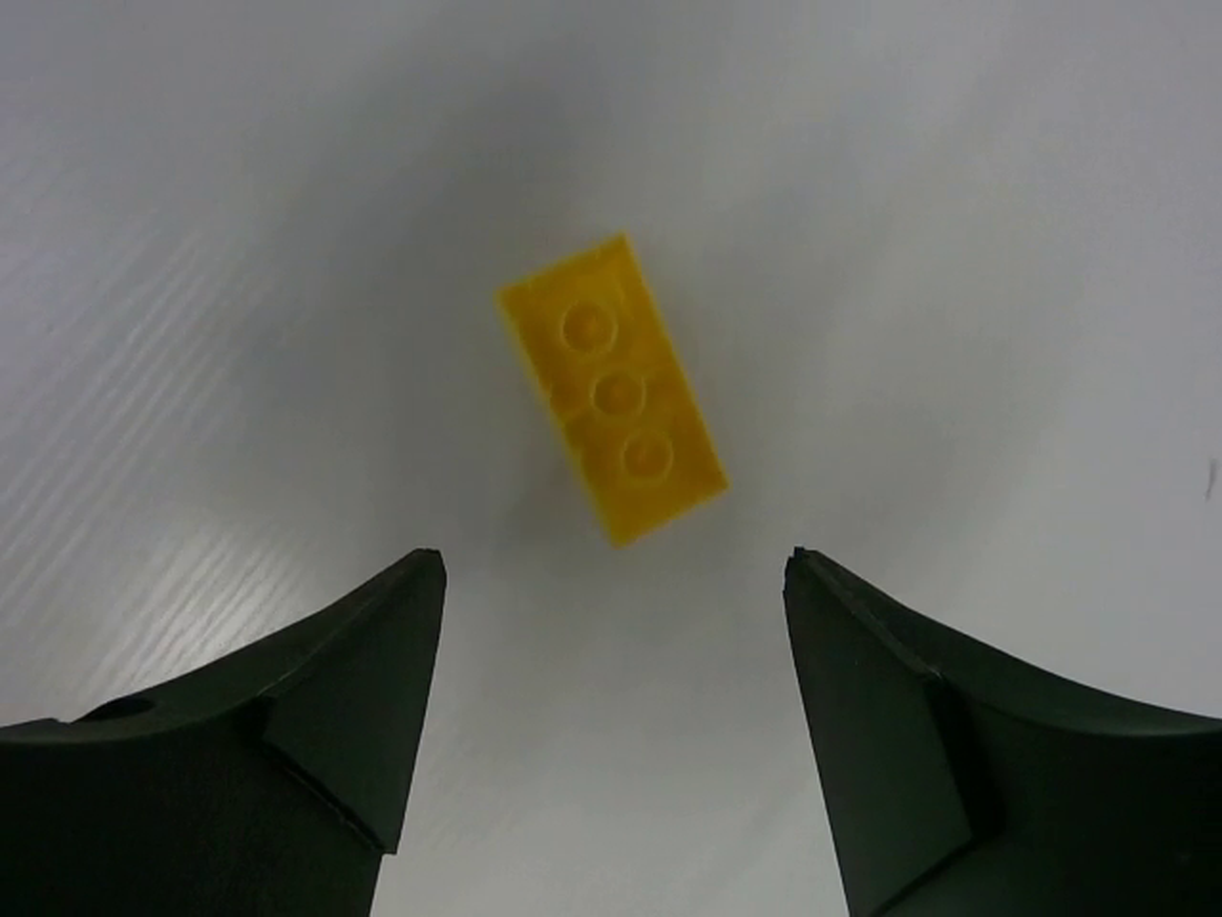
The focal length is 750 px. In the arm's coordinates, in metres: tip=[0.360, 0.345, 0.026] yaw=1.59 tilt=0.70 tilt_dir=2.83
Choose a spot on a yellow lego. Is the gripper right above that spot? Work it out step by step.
Yellow lego: pixel (587, 325)
Spot straight below the gripper: (565, 520)
Error right in the picture ≈ 0.001 m
Error up in the picture ≈ 0.049 m
Picture right, in the arm's axes = (cos(yaw), sin(yaw)) = (cos(1.59), sin(1.59)) = (-0.019, 1.000)
Picture up, in the arm's axes = (-sin(yaw), cos(yaw)) = (-1.000, -0.019)
Move = error right * picture right + error up * picture up = 0.001 * (-0.019, 1.000) + 0.049 * (-1.000, -0.019) = (-0.049, 0.000) m
Target = tip + move = (0.360, 0.345) + (-0.049, 0.000) = (0.311, 0.345) m
Distance to move = sqrt((-0.049)^2 + 0.000^2) = 0.049 m
Lined up (within 0.02 m)? 0.049 >= 0.02, so no
